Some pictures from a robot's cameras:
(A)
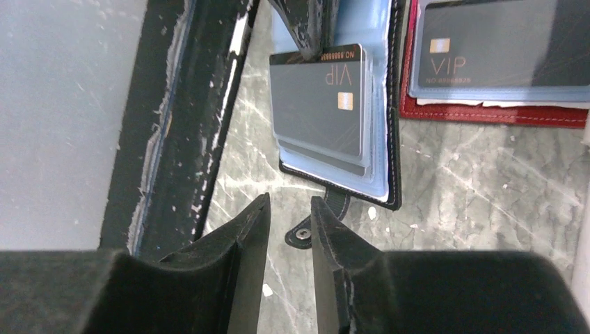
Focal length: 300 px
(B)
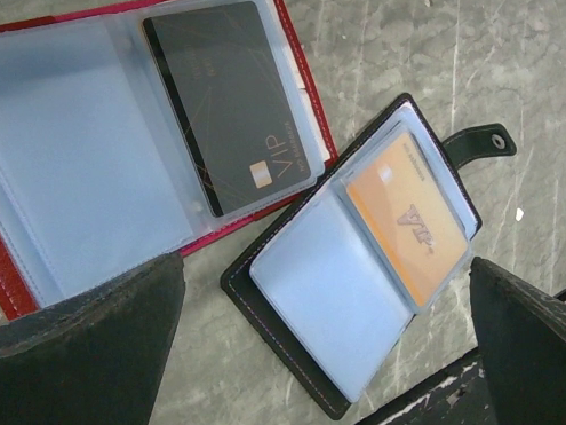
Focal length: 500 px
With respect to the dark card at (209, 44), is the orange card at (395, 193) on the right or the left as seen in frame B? Right.
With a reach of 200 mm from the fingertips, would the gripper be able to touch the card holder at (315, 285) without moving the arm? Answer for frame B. Yes.
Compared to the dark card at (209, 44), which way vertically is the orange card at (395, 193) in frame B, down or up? Down.
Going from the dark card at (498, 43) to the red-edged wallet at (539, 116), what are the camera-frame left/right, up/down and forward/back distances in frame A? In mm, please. Right 21 mm; down 43 mm; back 4 mm.
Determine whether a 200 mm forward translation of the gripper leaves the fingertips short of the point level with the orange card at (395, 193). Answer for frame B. No.
